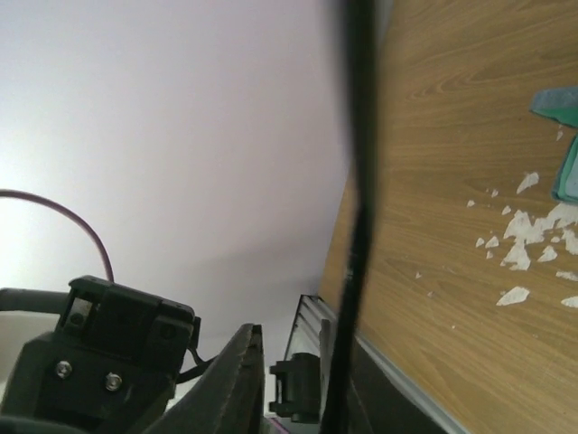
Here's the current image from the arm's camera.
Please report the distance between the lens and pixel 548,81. 14.5 in
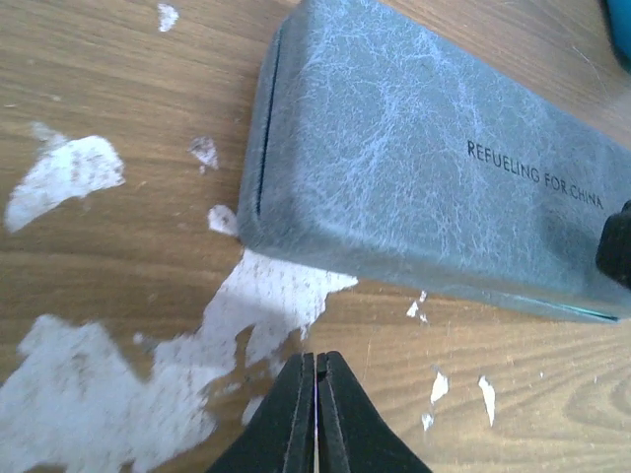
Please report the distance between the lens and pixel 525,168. 4.4 in
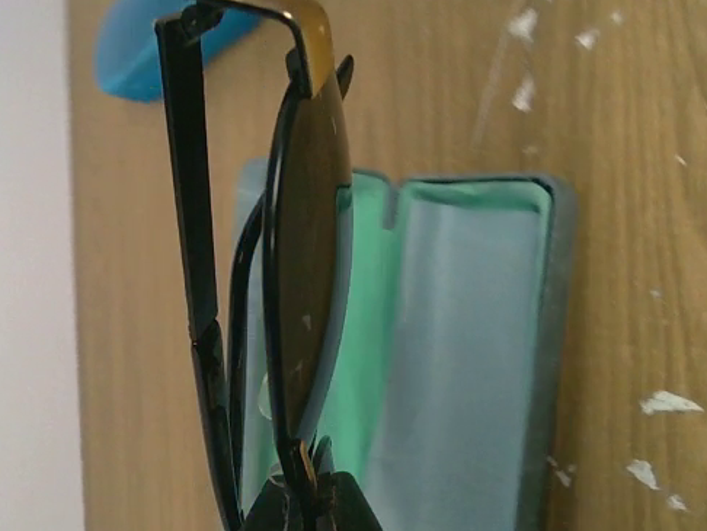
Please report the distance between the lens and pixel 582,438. 7.5 in
